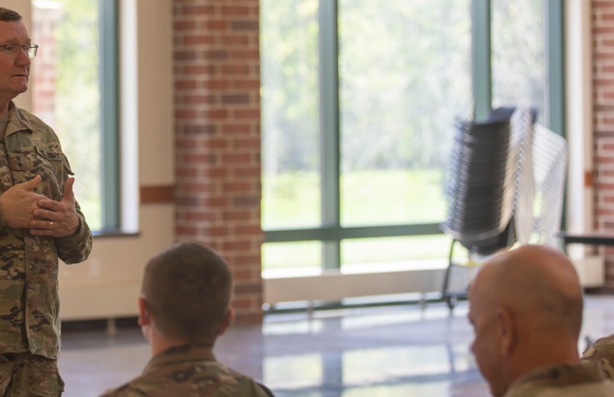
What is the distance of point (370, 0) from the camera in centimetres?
2117

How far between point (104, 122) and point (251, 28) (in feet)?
4.33

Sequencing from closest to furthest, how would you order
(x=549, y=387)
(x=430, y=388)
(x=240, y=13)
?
(x=549, y=387) < (x=430, y=388) < (x=240, y=13)

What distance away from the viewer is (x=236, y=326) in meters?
18.6

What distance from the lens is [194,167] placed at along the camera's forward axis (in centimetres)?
1885

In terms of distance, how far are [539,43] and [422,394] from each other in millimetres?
9331

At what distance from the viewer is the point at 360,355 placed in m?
16.2

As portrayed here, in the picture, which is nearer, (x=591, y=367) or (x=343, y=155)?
(x=591, y=367)

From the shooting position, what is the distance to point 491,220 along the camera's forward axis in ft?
64.1

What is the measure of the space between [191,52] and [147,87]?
464mm

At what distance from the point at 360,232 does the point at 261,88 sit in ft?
5.52

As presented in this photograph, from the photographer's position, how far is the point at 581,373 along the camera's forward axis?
393 cm

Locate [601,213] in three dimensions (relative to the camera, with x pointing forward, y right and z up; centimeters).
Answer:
(2226, 249, -12)

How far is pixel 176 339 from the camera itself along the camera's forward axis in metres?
4.65

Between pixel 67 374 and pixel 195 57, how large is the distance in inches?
174

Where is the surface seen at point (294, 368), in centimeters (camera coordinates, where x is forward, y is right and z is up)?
(1521, -7, -98)

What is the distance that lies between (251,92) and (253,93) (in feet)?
0.12

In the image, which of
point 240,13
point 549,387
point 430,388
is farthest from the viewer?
point 240,13

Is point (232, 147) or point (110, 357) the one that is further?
point (232, 147)

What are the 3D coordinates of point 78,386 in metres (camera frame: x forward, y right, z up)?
(14.04, -1.22, -1.00)

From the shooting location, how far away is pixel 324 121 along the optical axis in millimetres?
20785

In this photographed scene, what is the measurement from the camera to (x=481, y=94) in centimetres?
2207
